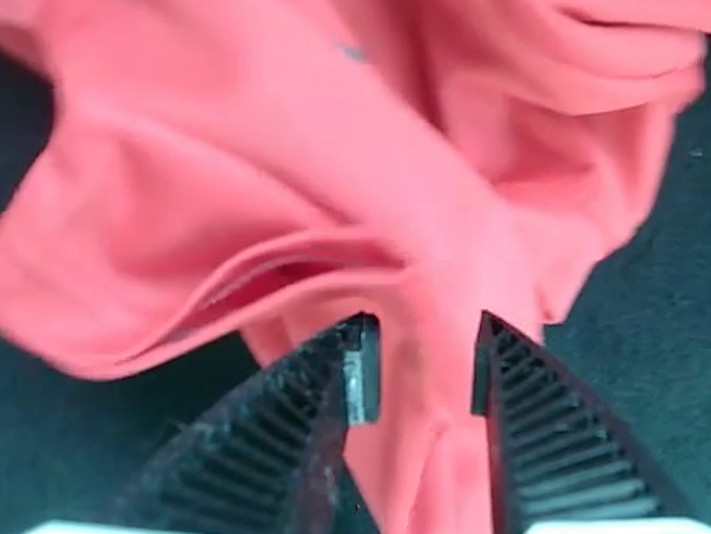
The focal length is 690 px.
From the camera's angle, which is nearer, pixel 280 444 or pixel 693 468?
pixel 280 444

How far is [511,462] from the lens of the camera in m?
0.092

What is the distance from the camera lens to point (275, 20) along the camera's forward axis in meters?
0.150

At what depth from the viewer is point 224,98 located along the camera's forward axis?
0.151 meters

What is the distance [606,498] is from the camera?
0.084 metres

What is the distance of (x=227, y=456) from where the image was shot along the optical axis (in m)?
0.098

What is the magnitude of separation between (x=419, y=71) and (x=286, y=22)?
0.111 ft

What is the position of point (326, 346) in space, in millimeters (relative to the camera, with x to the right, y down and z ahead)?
(-5, 14, 126)

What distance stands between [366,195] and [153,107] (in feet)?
0.161

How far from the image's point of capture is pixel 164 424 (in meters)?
0.210

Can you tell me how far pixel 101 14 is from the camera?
6.14 inches

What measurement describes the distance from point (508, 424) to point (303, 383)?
34 millimetres

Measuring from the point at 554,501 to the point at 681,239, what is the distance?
12.0 centimetres

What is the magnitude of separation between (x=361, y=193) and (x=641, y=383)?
0.341 feet

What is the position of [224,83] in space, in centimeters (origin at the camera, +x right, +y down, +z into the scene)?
(-2.8, -4.0, 15.1)

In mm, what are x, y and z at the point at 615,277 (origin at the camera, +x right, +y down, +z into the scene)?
(72, 3, 184)

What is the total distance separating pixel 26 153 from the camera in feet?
0.614

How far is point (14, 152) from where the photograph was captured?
0.187 meters

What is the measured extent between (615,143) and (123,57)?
0.114 metres

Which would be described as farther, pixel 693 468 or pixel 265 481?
pixel 693 468

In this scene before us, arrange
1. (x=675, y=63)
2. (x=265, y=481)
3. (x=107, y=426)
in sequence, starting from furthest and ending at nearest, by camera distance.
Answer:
(x=107, y=426) > (x=675, y=63) > (x=265, y=481)

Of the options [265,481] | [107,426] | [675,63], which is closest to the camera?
[265,481]
